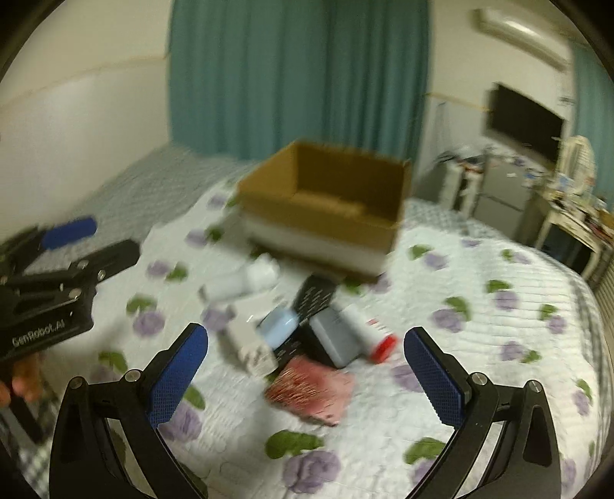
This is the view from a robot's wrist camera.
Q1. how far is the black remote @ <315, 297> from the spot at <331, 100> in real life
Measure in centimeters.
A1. 222.3

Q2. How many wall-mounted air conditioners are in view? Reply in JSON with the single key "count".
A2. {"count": 1}

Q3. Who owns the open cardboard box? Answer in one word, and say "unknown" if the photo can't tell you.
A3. Unknown

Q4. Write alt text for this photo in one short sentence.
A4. A gripper reaches toward a pile of small items beside an open cardboard box on a floral bedsheet.

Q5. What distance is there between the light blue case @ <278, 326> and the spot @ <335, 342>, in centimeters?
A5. 6.4

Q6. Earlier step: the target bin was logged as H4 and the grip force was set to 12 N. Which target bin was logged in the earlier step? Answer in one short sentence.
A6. The target bin was logged as H4.

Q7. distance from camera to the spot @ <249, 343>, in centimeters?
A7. 21.6

